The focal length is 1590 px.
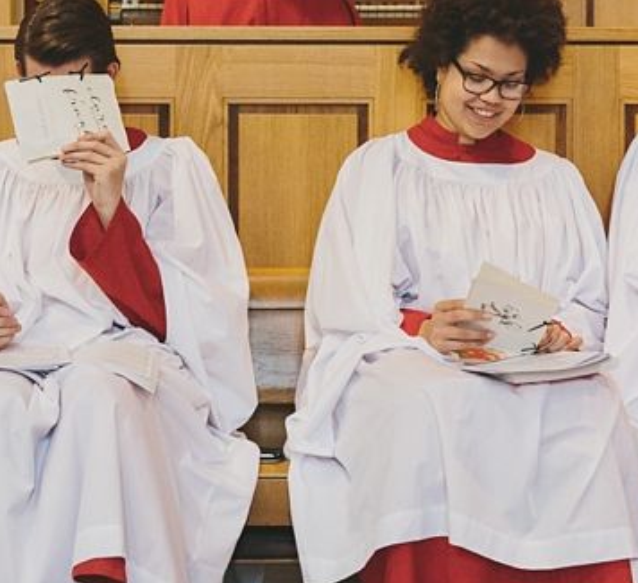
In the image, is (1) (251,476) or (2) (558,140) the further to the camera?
(2) (558,140)

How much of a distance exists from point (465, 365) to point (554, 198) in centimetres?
68

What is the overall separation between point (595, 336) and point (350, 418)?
67 centimetres

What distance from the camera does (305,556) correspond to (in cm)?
323

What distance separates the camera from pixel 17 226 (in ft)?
11.6

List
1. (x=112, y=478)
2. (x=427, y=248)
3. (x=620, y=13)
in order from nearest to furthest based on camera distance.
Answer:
(x=112, y=478)
(x=427, y=248)
(x=620, y=13)

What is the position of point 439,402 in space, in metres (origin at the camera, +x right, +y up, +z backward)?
(0.23, -0.22, -3.12)

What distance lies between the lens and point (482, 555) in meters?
3.05

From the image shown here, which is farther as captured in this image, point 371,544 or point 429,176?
point 429,176

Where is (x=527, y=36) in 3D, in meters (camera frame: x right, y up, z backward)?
(0.47, 0.58, -3.63)

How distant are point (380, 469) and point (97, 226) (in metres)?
0.82

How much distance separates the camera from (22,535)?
296 cm

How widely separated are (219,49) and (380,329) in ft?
3.43

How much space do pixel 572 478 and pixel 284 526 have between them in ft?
2.22

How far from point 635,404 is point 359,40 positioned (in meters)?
1.20

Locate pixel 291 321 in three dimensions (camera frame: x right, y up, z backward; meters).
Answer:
(-0.07, -0.07, -3.80)

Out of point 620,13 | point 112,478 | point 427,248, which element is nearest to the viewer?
point 112,478

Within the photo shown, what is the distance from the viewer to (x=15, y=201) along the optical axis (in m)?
3.58

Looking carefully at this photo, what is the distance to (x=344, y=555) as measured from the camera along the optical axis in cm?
320

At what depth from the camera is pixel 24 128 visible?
3305 mm

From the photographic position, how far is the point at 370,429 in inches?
126

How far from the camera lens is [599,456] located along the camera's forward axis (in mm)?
3128

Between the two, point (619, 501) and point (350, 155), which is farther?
point (350, 155)
